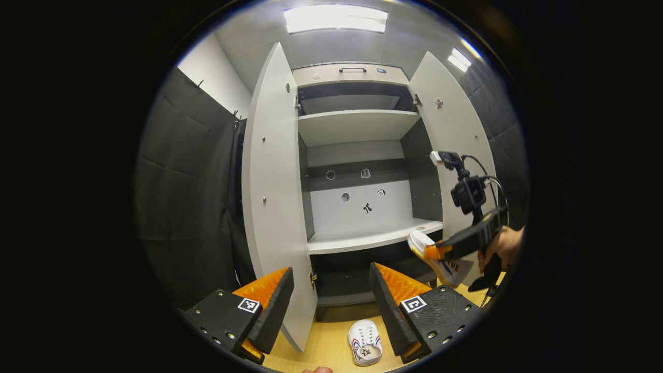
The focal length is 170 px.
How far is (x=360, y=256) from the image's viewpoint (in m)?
0.605

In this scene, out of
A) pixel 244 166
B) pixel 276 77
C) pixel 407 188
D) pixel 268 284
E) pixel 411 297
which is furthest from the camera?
pixel 407 188

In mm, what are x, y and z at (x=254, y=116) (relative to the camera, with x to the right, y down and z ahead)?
(-108, -119, 197)

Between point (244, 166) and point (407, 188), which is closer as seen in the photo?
point (244, 166)

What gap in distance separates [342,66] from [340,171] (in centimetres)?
52.1

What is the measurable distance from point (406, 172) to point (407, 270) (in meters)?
0.471

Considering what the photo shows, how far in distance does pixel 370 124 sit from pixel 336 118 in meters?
0.139

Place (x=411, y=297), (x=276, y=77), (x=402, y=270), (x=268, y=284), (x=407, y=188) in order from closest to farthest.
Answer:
(x=411, y=297) < (x=268, y=284) < (x=276, y=77) < (x=402, y=270) < (x=407, y=188)

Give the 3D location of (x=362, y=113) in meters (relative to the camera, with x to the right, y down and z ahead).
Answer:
(0.108, -0.279, 0.477)

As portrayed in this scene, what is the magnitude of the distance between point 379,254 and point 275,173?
0.553 m

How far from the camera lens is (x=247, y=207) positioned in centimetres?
18.2

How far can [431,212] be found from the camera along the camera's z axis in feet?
1.639

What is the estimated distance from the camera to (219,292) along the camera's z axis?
67 millimetres

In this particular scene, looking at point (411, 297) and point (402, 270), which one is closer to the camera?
point (411, 297)

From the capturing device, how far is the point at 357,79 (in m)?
0.471

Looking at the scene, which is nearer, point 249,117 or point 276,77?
point 249,117

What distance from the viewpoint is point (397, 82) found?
1.551 feet

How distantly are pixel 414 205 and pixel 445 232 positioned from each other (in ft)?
0.787

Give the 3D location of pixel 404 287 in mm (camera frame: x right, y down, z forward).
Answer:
(54, 80, 89)

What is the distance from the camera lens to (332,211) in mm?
679

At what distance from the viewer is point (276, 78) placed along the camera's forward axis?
0.280 m

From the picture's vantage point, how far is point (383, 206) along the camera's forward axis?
0.681m

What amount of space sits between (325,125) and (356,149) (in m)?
0.217
